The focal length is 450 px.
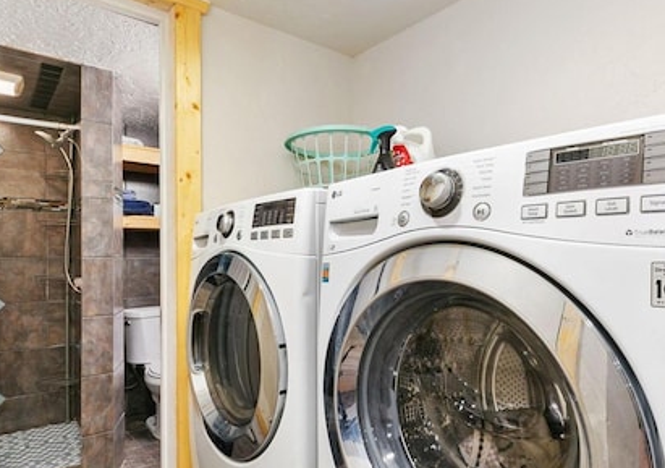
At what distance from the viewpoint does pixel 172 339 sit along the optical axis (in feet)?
5.19

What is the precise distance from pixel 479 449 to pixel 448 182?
49cm

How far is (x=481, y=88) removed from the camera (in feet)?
5.40

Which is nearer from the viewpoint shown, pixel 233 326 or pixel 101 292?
pixel 233 326

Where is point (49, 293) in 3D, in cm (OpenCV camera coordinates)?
(-183, 40, 290)

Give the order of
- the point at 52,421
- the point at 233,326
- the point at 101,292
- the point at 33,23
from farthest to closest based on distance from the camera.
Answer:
the point at 52,421 → the point at 101,292 → the point at 33,23 → the point at 233,326

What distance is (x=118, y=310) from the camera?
2.52m

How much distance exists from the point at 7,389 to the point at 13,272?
0.72 m

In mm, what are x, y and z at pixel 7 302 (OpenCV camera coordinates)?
(-2007, 427, 2758)

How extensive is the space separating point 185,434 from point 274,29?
1.61 metres

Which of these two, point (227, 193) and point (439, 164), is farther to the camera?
point (227, 193)

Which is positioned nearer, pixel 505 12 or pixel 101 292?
pixel 505 12

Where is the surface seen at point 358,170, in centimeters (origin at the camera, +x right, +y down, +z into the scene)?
(9, -22, 168)

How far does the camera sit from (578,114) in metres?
1.39

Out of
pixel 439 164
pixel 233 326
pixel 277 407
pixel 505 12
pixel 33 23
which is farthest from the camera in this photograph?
pixel 33 23

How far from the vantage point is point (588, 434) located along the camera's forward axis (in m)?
0.57

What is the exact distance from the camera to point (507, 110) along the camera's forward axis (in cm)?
156

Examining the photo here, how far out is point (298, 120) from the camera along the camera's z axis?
78.2 inches

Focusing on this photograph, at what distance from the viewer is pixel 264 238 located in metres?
1.13

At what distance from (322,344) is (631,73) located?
3.69ft

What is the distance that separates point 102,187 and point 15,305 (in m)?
1.06

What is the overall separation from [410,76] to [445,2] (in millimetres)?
283

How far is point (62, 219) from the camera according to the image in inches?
119
